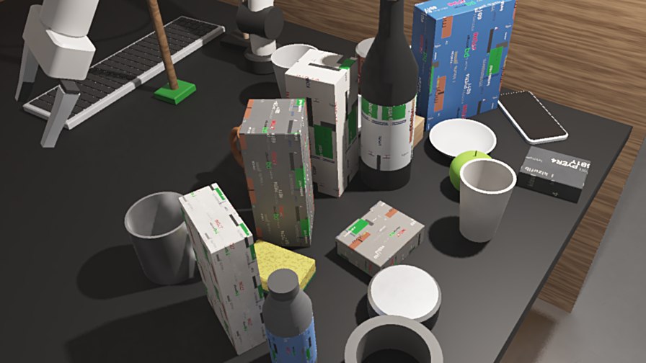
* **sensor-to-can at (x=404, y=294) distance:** 62.9 cm
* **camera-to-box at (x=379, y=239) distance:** 70.2 cm
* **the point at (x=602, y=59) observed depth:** 110.2 cm
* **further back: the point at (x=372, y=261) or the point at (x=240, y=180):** the point at (x=240, y=180)
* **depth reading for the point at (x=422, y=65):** 86.8 cm
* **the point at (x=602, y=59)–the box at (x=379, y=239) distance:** 71.0 cm
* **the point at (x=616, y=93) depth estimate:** 112.2 cm
